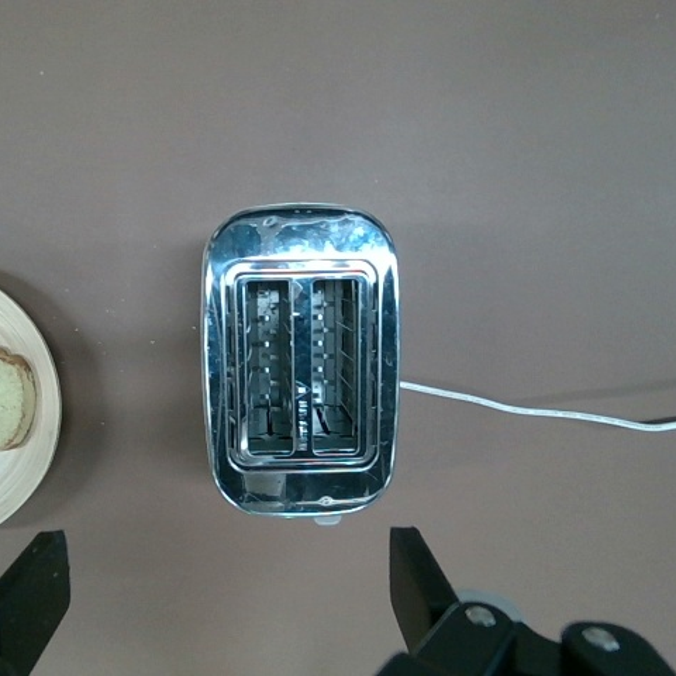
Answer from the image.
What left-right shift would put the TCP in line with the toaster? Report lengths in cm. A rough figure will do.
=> 4 centimetres right.
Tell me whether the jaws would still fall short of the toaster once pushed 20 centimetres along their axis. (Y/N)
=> Y.
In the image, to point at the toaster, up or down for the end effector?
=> Up.
